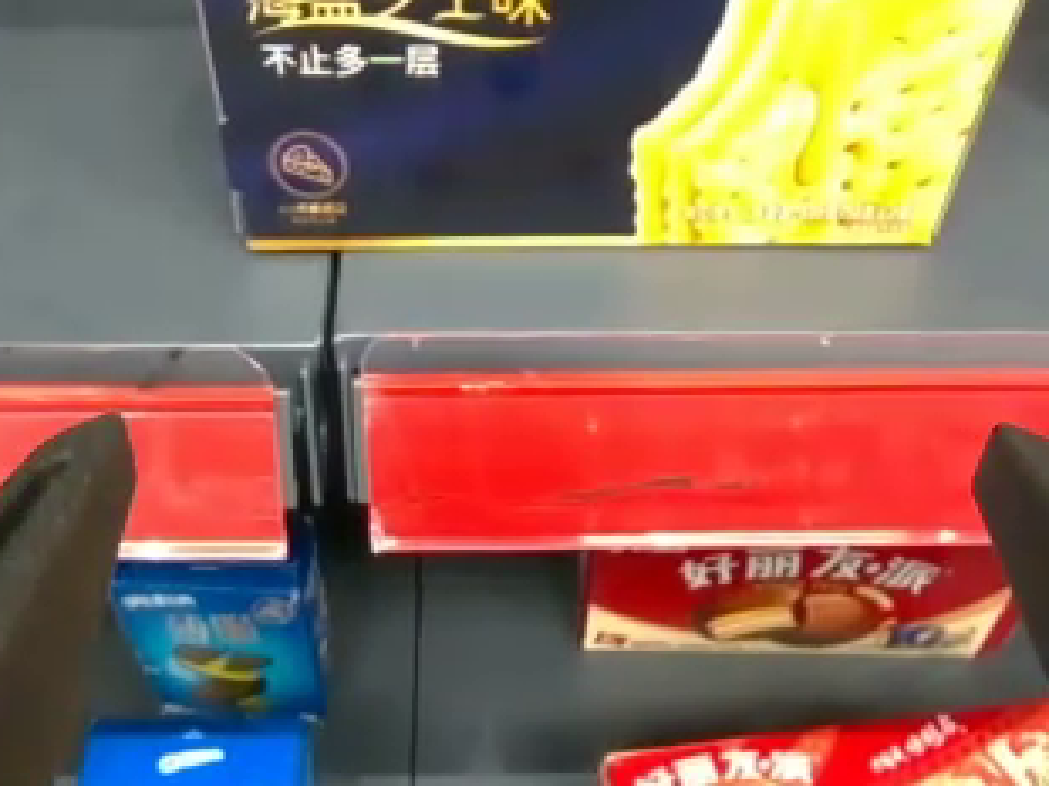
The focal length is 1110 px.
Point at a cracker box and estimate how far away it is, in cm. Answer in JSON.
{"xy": [537, 62], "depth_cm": 22.3}
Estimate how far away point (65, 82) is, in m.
0.300
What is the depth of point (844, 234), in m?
0.253
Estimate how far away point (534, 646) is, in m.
0.613
